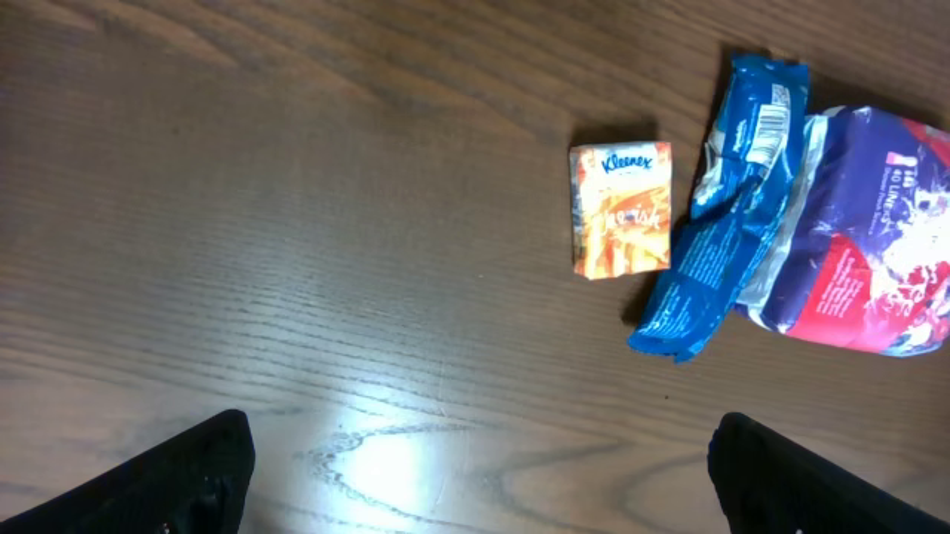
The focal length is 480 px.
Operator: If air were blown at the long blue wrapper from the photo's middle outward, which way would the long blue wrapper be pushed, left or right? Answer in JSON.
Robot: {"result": "right"}
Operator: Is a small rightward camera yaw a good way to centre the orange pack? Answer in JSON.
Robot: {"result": "yes"}
